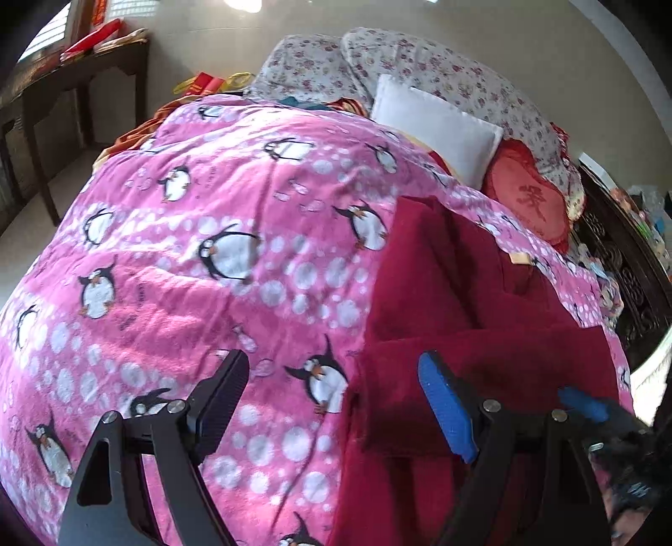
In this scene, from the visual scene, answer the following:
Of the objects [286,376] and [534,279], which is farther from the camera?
[534,279]

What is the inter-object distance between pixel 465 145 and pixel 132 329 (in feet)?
2.563

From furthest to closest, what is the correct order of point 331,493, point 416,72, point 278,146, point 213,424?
point 416,72 → point 278,146 → point 331,493 → point 213,424

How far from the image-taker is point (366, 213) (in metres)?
0.218

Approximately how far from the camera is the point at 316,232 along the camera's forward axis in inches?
7.91

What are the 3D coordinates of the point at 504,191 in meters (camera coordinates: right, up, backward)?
(0.523, 0.281, -0.631)

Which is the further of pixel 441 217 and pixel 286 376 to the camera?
pixel 441 217

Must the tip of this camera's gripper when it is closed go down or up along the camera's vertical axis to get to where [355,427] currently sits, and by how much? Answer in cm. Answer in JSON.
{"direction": "down", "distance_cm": 6.4}

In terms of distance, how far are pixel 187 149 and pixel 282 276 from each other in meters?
0.194

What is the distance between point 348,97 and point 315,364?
759mm

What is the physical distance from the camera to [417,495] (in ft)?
0.434

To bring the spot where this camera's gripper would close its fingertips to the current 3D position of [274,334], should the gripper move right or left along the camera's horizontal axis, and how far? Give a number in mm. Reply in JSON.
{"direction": "left", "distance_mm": 43}

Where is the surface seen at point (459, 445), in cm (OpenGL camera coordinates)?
(4.0, -5.2, -6.4)

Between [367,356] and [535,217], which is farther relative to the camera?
[535,217]

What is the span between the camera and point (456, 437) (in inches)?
2.66

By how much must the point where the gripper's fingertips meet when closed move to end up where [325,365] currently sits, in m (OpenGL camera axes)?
(-0.006, -0.027, -0.054)

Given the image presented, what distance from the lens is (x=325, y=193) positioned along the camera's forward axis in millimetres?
216

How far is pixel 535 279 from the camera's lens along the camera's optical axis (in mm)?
252

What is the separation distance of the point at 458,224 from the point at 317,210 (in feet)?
0.459

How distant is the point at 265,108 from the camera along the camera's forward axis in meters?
0.322

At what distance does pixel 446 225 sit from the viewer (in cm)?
21.7

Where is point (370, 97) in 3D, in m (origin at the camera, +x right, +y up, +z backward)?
(0.110, 0.557, -0.625)

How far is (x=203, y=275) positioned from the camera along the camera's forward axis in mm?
179

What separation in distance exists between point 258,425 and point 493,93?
99.4 cm

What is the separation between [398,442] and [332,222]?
171mm

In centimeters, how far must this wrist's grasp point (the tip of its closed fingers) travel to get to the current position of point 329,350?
6.2

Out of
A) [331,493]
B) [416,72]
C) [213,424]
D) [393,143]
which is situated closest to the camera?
[213,424]
